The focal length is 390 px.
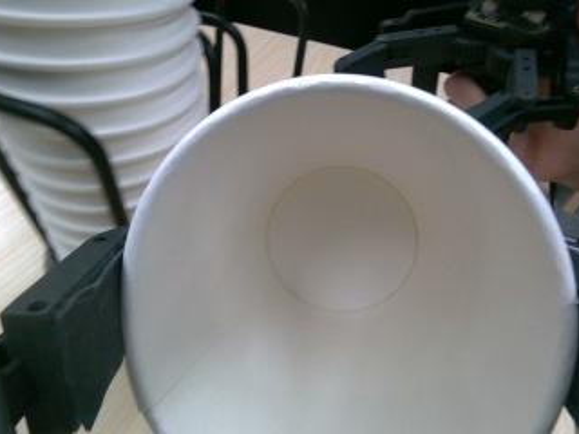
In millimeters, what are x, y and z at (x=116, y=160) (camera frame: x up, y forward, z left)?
(22, 147, 66)

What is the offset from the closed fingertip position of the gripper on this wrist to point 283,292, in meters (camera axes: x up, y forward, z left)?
(-0.014, 0.001, 0.007)

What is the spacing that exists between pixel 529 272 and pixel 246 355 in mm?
63

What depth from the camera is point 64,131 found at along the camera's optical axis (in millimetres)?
120

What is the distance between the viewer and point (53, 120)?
118 millimetres

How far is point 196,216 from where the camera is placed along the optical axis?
3.33 inches

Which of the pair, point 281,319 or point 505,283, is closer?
point 505,283

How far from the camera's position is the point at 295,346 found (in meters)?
0.102

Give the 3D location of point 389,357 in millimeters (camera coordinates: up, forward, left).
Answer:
(-34, 97, -24)

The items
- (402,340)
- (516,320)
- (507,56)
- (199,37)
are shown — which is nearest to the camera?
(516,320)

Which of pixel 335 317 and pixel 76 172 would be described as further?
pixel 76 172

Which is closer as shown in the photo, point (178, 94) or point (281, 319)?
point (281, 319)

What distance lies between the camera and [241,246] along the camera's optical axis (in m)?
0.101

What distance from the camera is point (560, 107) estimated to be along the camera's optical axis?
191 mm

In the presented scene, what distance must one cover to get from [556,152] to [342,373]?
0.237 meters

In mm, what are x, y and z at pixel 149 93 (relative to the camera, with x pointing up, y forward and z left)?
(44, 137, 50)

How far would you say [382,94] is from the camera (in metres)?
0.067

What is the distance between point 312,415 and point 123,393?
13.2 cm

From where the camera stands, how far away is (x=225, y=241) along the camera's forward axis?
95 millimetres

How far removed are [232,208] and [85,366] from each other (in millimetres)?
44

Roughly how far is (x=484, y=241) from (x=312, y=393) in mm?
52

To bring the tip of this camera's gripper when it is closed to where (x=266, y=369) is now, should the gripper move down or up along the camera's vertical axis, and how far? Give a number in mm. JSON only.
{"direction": "down", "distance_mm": 30}

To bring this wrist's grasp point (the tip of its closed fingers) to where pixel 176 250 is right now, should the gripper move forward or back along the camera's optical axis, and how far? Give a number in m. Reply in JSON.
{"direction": "back", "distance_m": 0.030}

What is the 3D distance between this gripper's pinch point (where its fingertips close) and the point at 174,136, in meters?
0.081

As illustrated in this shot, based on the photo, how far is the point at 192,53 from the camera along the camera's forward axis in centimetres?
15.5

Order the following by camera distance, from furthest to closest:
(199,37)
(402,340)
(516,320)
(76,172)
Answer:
(199,37), (76,172), (402,340), (516,320)

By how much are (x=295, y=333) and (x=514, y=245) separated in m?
0.057
